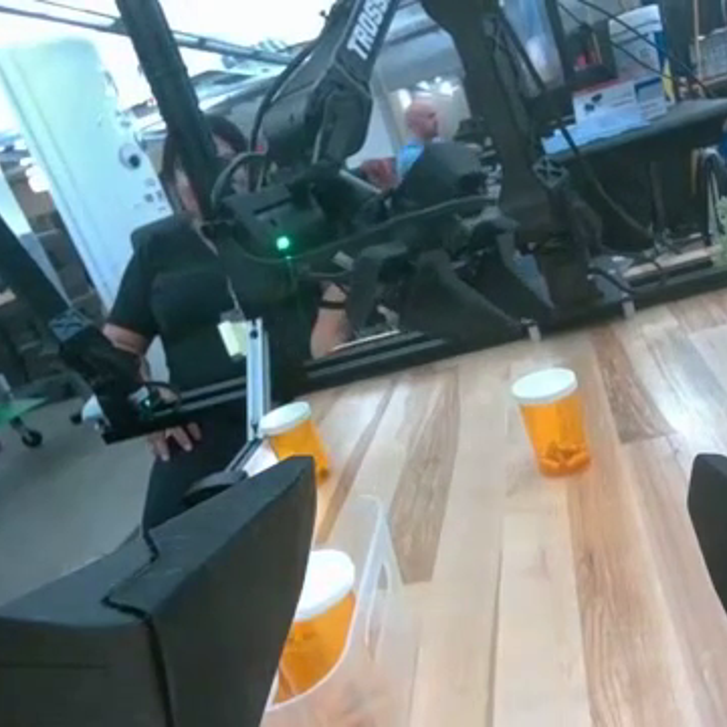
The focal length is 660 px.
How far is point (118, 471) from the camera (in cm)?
327.9
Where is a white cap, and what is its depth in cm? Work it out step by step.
Location: (550, 384)
Opposite edges: (513, 385), (576, 385)
Apparent size = 576 - 513 = 63 px
Physical size ≈ 4.5 cm
Distance = focal length × physical size / apparent size = 660 × 4.5 / 63 = 47.1 cm
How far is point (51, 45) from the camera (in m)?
3.667
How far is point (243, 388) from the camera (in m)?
0.861
